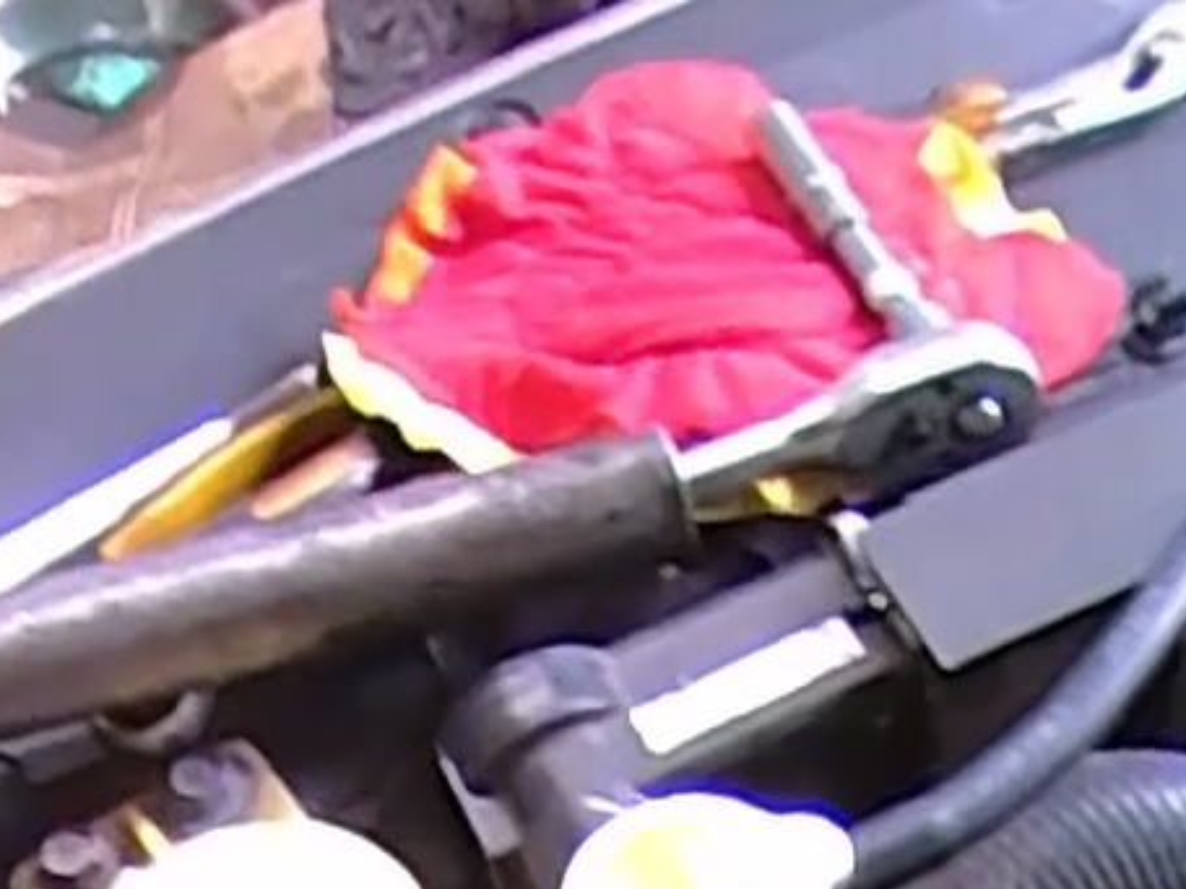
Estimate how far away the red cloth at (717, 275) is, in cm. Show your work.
Edges: (326, 365), (1087, 250)
Actual size ≈ 19.9 cm
Apparent size = √((1087 − 326)² + (365 − 250)²) = 770 px
Focal length ≈ 2020 px
Distance from the camera = focal length × actual size ÷ apparent size = 2020 × 19.9 ÷ 770 = 52.2 cm
